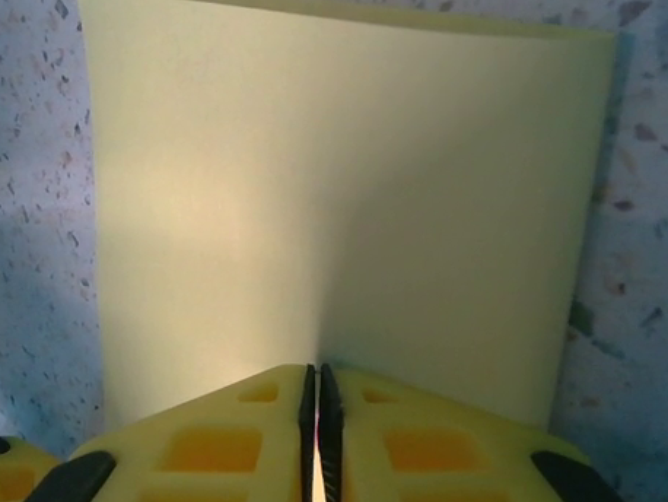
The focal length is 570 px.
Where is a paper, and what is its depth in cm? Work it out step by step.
Pixel: (344, 183)
Edge pixels: (346, 3), (348, 363)
Apparent span = √((348 − 346)² + (363 − 3)²) = 360 px
True span ≈ 5.4 cm
Distance = focal length × true span ÷ apparent span = 570 × 5.4 ÷ 360 = 8.6 cm
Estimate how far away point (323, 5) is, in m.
0.080
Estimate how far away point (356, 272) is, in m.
0.085
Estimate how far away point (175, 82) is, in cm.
10.1
